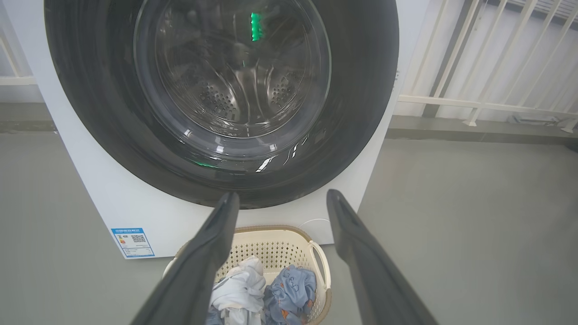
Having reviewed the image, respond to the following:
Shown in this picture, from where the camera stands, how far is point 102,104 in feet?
1.01

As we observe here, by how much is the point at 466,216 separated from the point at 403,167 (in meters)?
0.32

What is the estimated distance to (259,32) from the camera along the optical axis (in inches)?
13.39

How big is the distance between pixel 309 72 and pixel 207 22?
171mm

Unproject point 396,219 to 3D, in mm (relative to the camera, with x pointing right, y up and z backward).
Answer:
(359, -208, -742)

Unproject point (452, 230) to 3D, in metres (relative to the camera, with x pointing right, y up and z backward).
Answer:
(0.532, -0.239, -0.716)

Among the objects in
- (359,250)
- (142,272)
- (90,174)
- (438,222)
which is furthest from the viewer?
(438,222)

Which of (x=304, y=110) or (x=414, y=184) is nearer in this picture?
(x=304, y=110)

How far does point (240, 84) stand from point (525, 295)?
862 millimetres

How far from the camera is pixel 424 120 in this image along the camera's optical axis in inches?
54.82

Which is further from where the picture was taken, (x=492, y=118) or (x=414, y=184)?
(x=492, y=118)

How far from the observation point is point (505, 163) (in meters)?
1.14

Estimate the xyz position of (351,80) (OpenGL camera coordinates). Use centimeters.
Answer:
(9.6, 11.7, -33.9)

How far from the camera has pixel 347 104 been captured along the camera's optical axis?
36.0 cm

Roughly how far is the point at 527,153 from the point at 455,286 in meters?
1.29

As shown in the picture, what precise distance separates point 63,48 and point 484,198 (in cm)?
126.5

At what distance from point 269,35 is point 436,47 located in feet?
3.62

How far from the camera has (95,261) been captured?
52.7 centimetres

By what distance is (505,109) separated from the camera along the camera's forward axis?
4.071 ft

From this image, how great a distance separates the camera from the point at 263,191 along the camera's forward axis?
16.78 inches

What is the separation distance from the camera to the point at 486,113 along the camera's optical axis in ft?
4.21

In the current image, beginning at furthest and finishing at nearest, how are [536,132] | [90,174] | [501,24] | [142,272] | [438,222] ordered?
[536,132]
[501,24]
[438,222]
[142,272]
[90,174]

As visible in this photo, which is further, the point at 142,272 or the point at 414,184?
the point at 414,184
